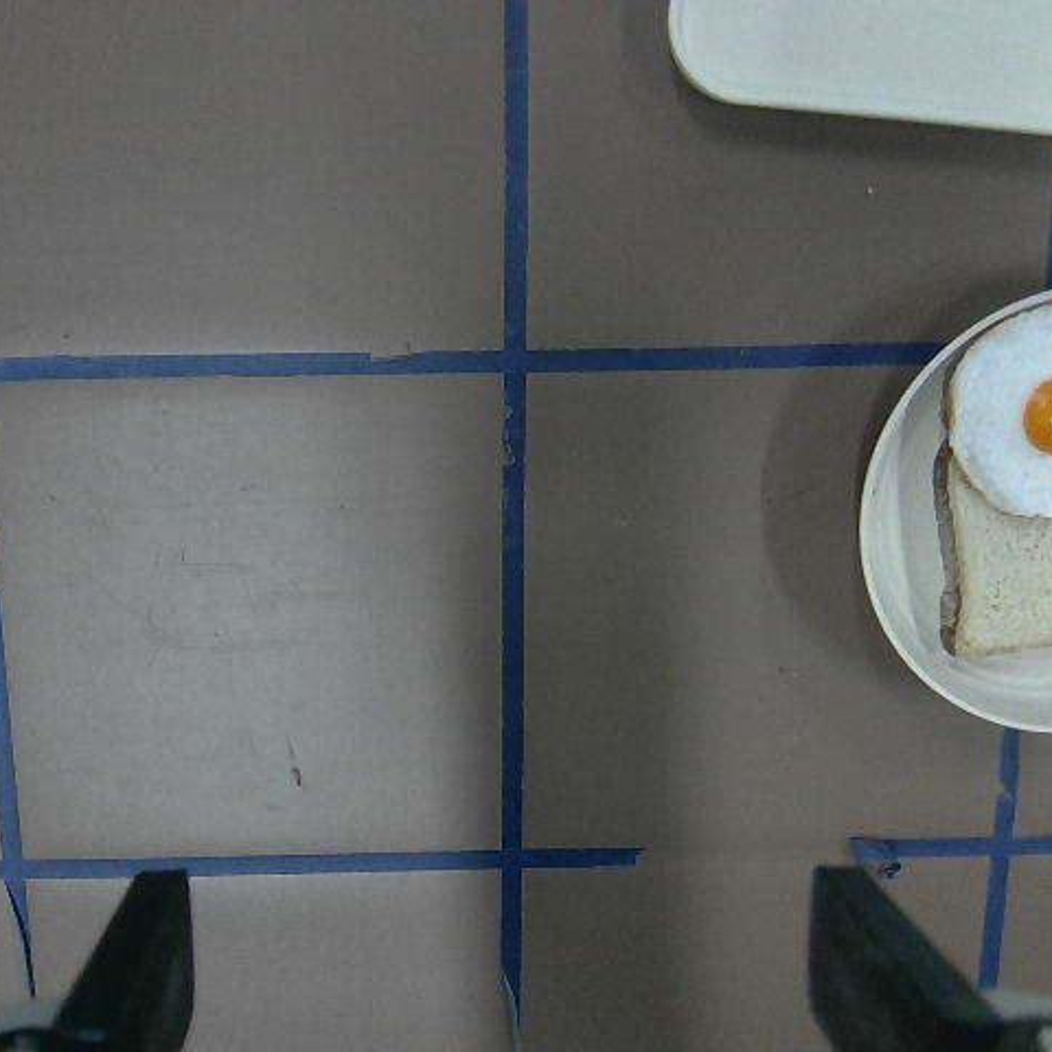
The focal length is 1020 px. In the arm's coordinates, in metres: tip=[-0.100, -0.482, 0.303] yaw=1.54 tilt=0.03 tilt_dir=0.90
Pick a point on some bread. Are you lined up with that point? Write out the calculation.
Bread: at (1024, 579)
Spot straight below the gripper: (431, 567)
Gap right in the picture ≈ 0.264 m
Gap up in the picture ≈ -0.009 m
Picture right, in the arm's axes = (cos(yaw), sin(yaw)) = (cos(1.54), sin(1.54)) = (0.031, 1.000)
Picture up, in the arm's axes = (-sin(yaw), cos(yaw)) = (-1.000, 0.031)
Move = gap right * picture right + gap up * picture up = 0.264 * (0.031, 1.000) + (-0.009) * (-1.000, 0.031) = (0.017, 0.264) m
Goal = tip + move = (-0.100, -0.482) + (0.017, 0.264) = (-0.083, -0.218) m
Distance to move = sqrt(0.017^2 + 0.264^2) = 0.265 m
Lined up (within 0.02 m)? 0.265 >= 0.02, so no
